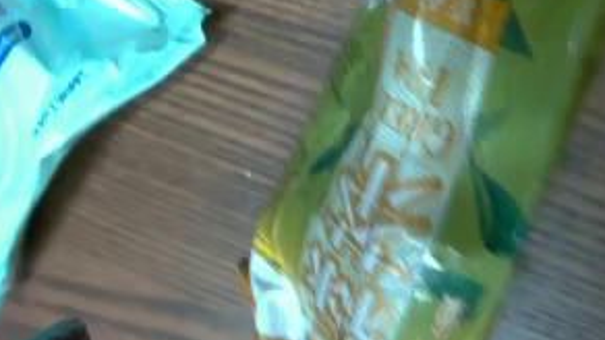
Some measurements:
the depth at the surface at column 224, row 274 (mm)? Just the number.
201
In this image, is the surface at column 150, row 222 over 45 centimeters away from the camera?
Nope
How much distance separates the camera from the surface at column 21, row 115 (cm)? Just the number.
17.0
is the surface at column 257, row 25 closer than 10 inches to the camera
Yep
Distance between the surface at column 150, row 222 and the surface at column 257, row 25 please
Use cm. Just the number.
7.0
